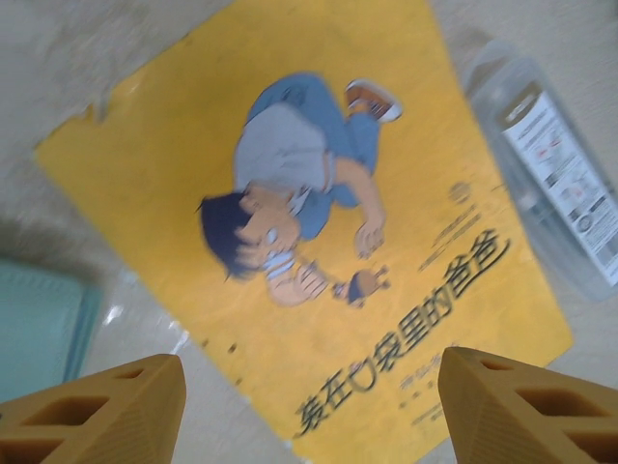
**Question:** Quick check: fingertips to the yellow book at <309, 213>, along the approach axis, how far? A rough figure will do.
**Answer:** Approximately 7 cm.

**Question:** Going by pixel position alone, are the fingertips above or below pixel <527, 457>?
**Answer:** Above.

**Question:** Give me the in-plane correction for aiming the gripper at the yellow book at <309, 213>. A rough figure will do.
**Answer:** Right by 0 cm; up by 1 cm.

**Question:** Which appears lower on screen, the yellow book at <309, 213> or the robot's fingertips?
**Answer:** The robot's fingertips.

